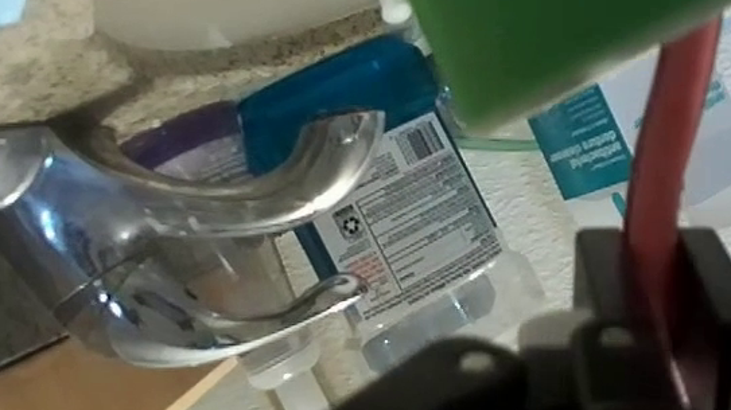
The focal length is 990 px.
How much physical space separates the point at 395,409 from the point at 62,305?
324 mm

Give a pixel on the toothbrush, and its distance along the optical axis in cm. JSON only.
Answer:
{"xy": [668, 140], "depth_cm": 13.9}

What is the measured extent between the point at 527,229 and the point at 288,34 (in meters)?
0.383

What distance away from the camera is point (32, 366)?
443 mm

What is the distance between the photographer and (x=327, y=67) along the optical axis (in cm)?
58.0

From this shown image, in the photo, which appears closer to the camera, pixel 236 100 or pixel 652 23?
pixel 652 23

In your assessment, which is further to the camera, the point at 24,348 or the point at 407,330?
the point at 407,330

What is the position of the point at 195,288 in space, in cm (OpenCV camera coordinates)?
(-7.1, 3.5, 42.9)

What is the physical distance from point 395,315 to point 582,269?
0.431 meters

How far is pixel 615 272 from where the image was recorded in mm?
146

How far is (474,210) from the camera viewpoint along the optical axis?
0.601 meters

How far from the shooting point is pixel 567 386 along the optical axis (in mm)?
122

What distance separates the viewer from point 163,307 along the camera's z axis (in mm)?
417

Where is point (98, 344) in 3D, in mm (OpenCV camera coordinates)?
(-107, 57, 416)

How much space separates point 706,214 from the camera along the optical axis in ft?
2.271

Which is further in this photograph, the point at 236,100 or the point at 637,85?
the point at 637,85

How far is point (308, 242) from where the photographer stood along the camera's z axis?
1.934ft

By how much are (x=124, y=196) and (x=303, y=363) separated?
0.182 m
